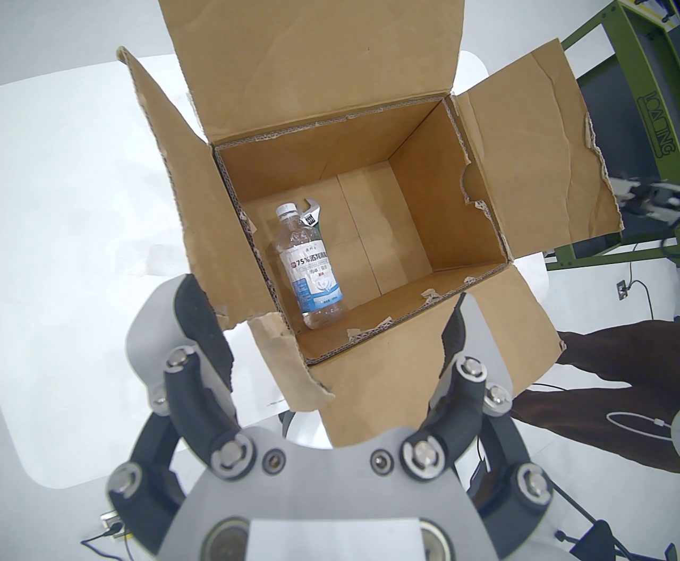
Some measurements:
(1) depth from camera for the blue-and-white label located at [311, 266]
[A] 16.9 cm
[B] 34.8 cm
[C] 4.0 cm
[D] 8.2 cm
Solution: B
(2) What's the z-distance of the small adjustable wrench located at [311, 215] from the camera?
[A] 41.0 cm
[B] 59.2 cm
[C] 85.4 cm
Solution: A
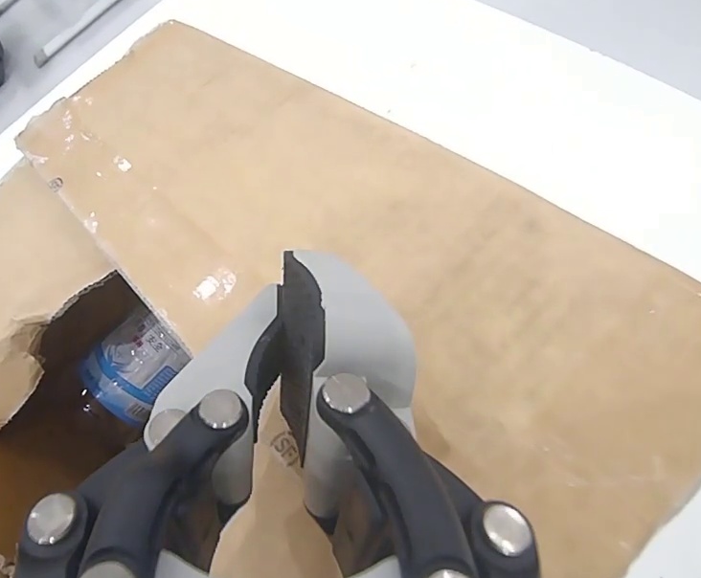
(3) depth from camera for the bottle located at [131, 363]
[A] 79.5 cm
[B] 46.9 cm
[C] 27.6 cm
Solution: C
(4) What's the z-distance of the point at [97, 177] from the camera?
[A] 48.1 cm
[B] 19.6 cm
[C] 30.7 cm
[D] 75.3 cm
Solution: B
